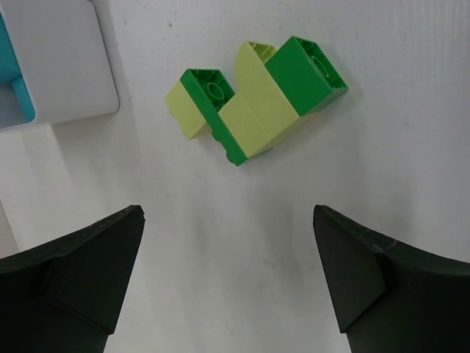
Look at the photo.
gripper advance to level with the pale yellow-green lego at (193, 125) - 2.2 inches.
fingers to the green brick at (304, 73) forward along the gripper's axis - 1.5 inches.
the pale yellow-green lego at (193, 125) L/R of the gripper - Left.
the green brick at (304, 73) lateral position vs fingertips - Right: 1.4 inches.
